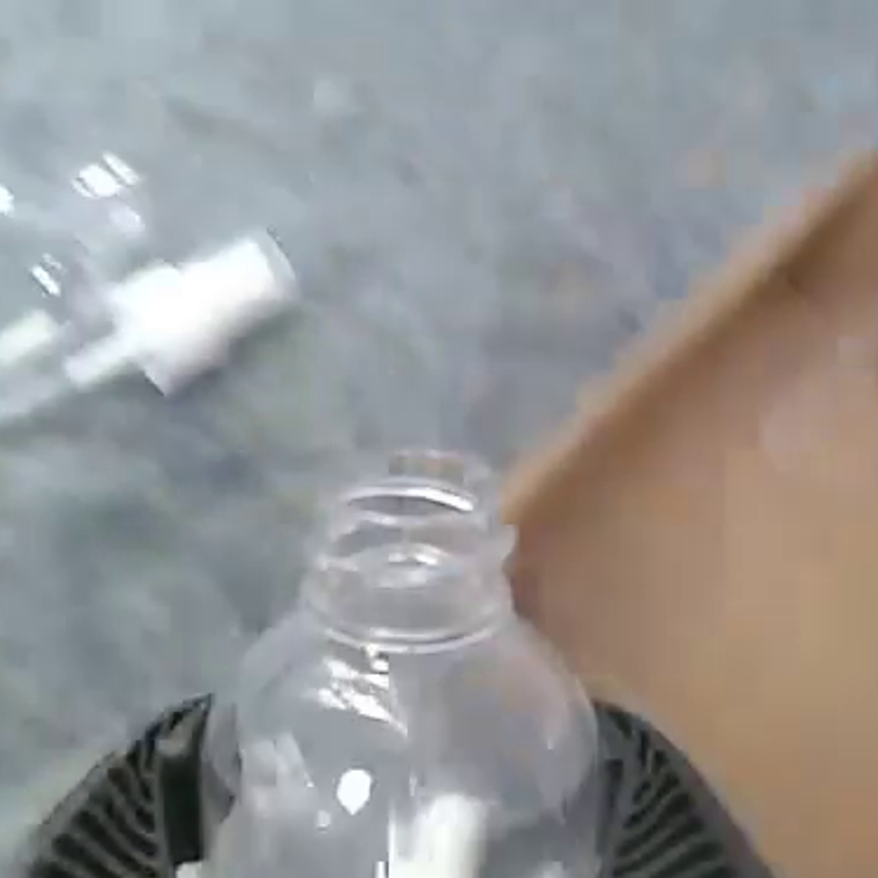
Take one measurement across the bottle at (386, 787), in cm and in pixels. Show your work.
Physical size ≈ 4.4 cm
Edge pixels: (209, 787), (598, 787)
Size in the image = 598 − 209 = 389 px
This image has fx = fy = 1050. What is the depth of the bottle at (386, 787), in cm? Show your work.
Distance from the camera = focal length × physical size ÷ size in the image = 1050 × 4.4 ÷ 389 = 11.9 cm
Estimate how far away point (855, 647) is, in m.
0.288
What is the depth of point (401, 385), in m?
0.272
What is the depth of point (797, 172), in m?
0.314
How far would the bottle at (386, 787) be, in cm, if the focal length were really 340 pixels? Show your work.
Distance from the camera = focal length × physical size ÷ size in the image = 340 × 4.4 ÷ 389 = 3.8 cm
